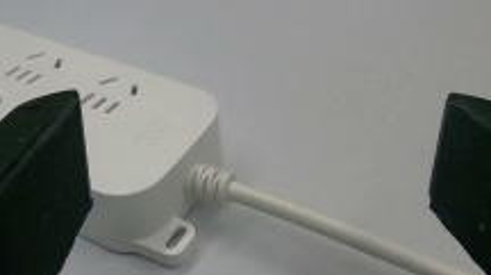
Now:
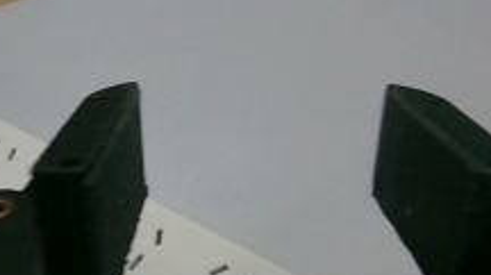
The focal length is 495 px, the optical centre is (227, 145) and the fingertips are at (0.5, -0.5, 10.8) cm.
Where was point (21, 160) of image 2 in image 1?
out of view
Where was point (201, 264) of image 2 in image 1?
[92, 78]
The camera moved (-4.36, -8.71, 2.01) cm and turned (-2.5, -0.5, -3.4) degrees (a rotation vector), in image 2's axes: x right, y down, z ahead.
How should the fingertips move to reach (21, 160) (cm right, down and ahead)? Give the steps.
In image 1: out of view, so can't triangulate
Estimated depth ≈ 22.4 cm
Right of the camera = (x - centre x) · depth / focal length = (21 - 227) · 22.4 / 495 = -9.3 cm
Down from the camera = (y - centre y) · depth / focal length = (160 - 145) · 22.4 / 495 = 0.7 cm
Offset = (right, down, depth) - fingertips = (-9.3, 0.7, 22.4) - (0.5, -0.5, 10.8) = (-9.8, 1.2, 11.6) cm
Between the fingers? no
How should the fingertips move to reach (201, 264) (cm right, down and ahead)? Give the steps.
In image 1: (92, 78)
Lens distortion: small
Without the rotation = (92, 78) rotated by (2.5, 0.5, 3.4) degrees = (101, 48)
Parallax in y = 48 - 264 = -216 px
Pixels from centre = 48 - 145 = -97 px
Depth = (focal length · move down - pixels from centre · move ahead) / parallax = (495 · (-8.71) - (-97) · 2.01) / (-216) = (-4311.45 - (-194.97)) / (-216) = -4116.48 / (-216) = 19.1 cm
Right of the camera = (x - centre x) · depth / focal length = (201 - 227) · 19.1 / 495 = -1.0 cm
Down from the camera = (y - centre y) · depth / focal length = (264 - 145) · 19.1 / 495 = 4.6 cm
Offset = (right, down, depth) - fingertips = (-1.0, 4.6, 19.1) - (0.5, -0.5, 10.8) = (-1.5, 5.1, 8.3) cm
Between the fingers? no
